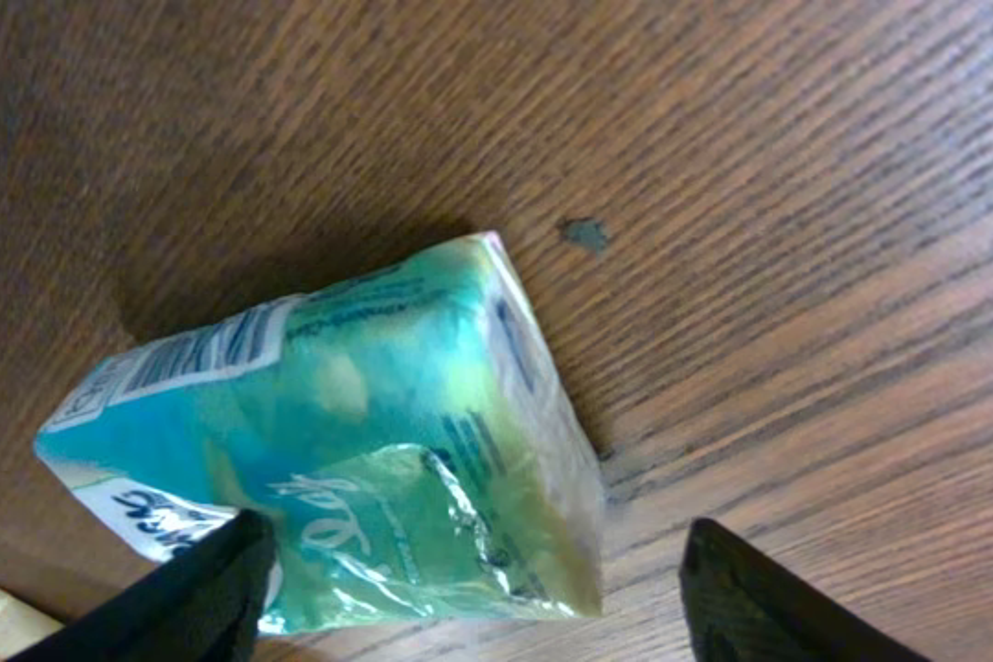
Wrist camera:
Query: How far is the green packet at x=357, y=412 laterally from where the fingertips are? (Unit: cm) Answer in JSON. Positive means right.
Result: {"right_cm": -1.5}
